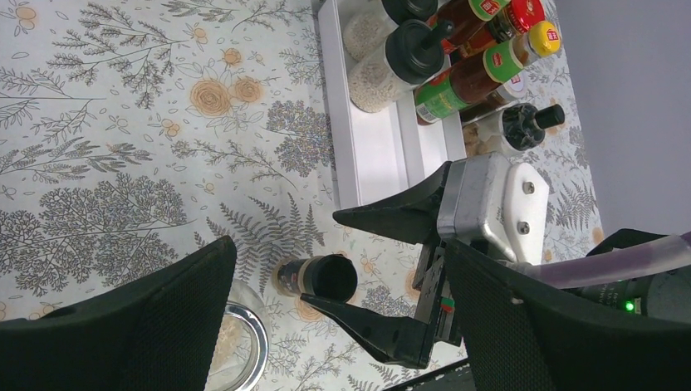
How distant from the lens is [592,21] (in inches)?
30.09

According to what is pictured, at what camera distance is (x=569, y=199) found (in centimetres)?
66.1

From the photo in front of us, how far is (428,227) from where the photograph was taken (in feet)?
0.839

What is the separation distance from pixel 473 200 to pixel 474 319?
0.167 feet

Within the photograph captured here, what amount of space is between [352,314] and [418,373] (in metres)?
0.262

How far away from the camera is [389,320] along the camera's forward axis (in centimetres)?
19.8

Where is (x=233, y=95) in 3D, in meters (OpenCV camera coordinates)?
(-0.118, -0.106, 0.378)

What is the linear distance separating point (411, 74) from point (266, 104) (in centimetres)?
16.0

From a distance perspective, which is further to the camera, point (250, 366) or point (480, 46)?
point (480, 46)

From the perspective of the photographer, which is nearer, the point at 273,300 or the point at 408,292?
the point at 273,300

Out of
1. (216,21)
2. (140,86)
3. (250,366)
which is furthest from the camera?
(216,21)

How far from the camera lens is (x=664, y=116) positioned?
26.33 inches

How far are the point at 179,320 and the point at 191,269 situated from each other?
0.015m

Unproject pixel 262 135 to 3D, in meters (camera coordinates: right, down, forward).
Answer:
(-0.090, -0.064, 0.385)

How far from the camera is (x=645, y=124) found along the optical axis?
0.694 meters

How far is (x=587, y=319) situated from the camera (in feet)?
0.219

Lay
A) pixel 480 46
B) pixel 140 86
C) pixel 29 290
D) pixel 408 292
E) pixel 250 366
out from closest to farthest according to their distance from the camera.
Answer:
pixel 250 366, pixel 29 290, pixel 140 86, pixel 408 292, pixel 480 46

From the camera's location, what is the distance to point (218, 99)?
0.369 meters

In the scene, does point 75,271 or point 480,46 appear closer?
point 75,271

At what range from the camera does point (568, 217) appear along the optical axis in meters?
0.650

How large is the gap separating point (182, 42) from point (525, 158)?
54.6 centimetres

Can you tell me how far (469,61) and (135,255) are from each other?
392 millimetres

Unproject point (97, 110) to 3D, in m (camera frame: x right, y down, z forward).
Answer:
(-0.220, -0.075, 0.314)
